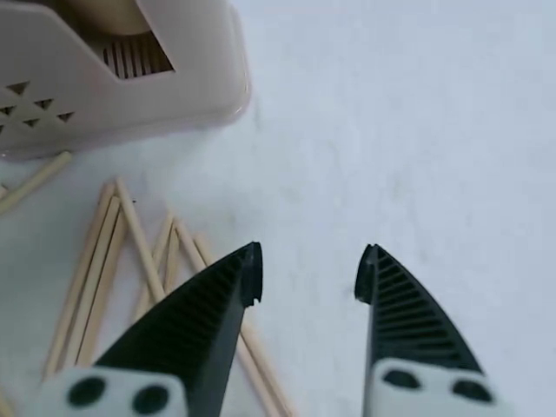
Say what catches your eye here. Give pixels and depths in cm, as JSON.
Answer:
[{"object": "basket", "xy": [114, 70], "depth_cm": 14.8}]

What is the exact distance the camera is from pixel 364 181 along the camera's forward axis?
205mm

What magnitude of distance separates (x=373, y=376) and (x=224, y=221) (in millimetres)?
137

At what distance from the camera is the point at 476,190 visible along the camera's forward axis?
205 mm

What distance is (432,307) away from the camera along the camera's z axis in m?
0.10

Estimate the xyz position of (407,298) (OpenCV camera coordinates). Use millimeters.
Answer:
(32, 24, 105)

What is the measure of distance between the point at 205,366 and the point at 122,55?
0.11m

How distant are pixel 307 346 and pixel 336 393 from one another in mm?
26

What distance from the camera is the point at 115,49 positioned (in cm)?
13.8

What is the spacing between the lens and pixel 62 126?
0.18 meters

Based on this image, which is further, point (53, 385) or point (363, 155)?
point (363, 155)

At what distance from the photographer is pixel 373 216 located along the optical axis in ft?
0.67

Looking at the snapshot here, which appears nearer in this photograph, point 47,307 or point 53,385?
point 53,385

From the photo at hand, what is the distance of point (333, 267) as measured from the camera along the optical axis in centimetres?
19.9

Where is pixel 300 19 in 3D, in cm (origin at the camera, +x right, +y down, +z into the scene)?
(0.7, -10.5, 21.8)

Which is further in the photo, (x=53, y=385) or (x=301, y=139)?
(x=301, y=139)

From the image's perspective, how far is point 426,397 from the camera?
72 mm

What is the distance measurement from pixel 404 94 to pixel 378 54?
0.087 ft
